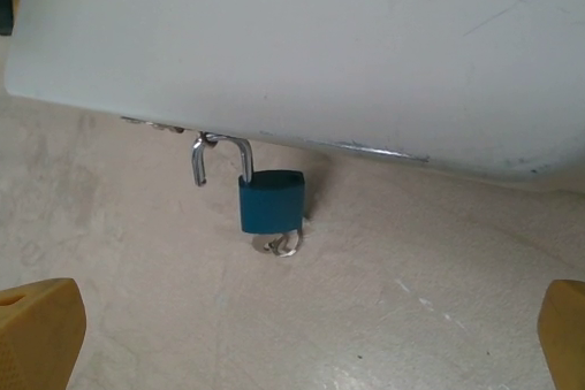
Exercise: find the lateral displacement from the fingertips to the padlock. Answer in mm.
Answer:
14mm to the left
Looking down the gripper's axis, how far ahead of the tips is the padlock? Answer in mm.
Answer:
71mm
